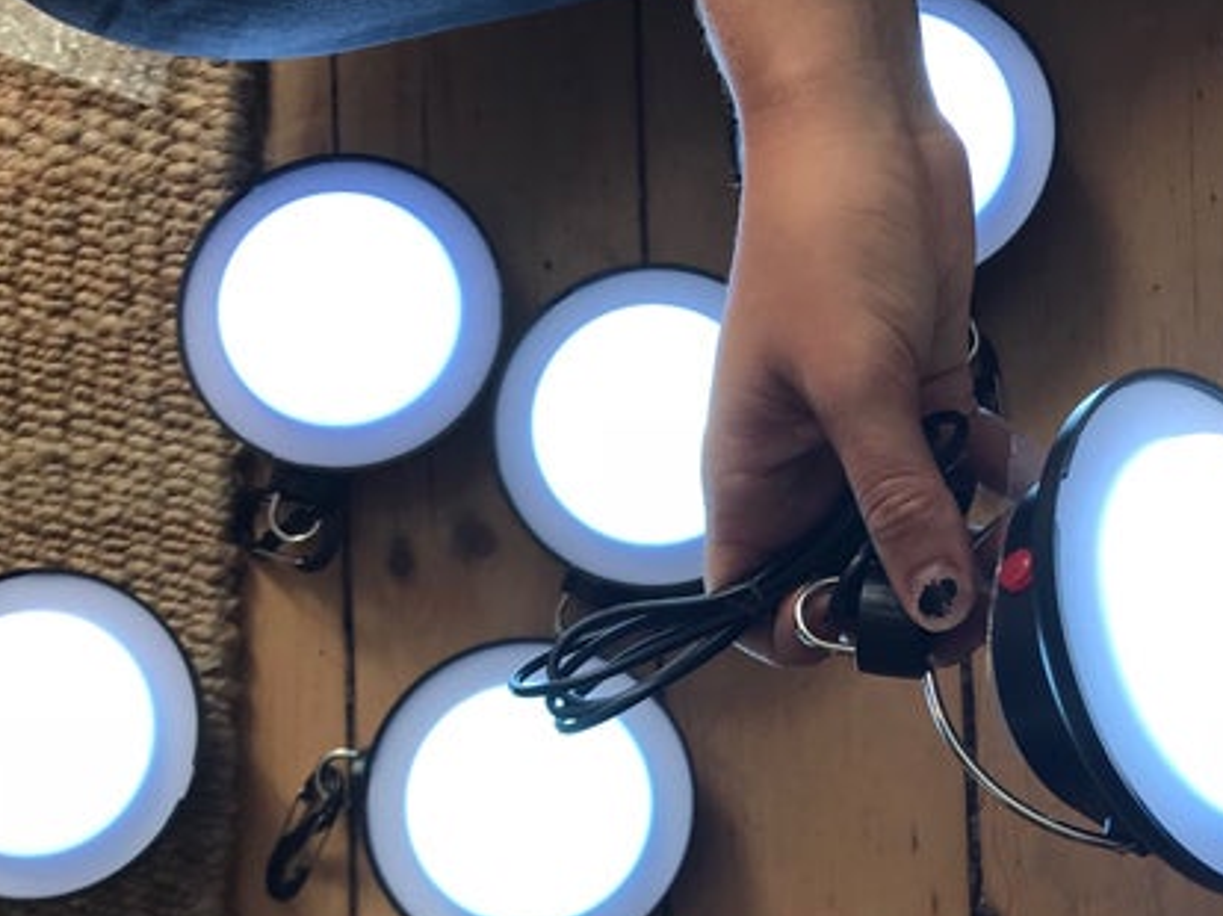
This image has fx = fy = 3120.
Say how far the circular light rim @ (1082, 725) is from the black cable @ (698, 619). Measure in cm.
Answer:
13.2 cm
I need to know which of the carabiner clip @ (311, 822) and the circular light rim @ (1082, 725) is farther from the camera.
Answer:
The carabiner clip
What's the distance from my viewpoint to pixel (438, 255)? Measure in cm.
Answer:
98.5 cm
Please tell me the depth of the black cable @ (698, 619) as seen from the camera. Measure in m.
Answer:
0.770 m
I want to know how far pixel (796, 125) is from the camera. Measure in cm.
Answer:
74.9 cm
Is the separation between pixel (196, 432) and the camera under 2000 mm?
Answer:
Yes
